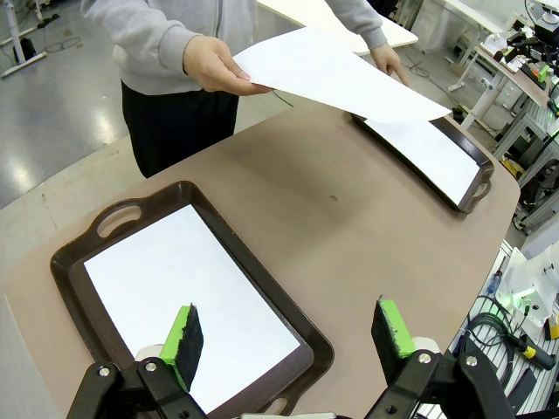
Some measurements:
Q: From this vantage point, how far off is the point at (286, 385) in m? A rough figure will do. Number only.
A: 0.4
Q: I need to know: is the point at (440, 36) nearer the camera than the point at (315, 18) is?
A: No
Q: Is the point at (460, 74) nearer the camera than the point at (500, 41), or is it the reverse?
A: point at (500, 41)
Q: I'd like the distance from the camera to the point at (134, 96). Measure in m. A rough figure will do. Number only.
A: 0.7
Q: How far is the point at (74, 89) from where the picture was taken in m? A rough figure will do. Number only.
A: 1.9
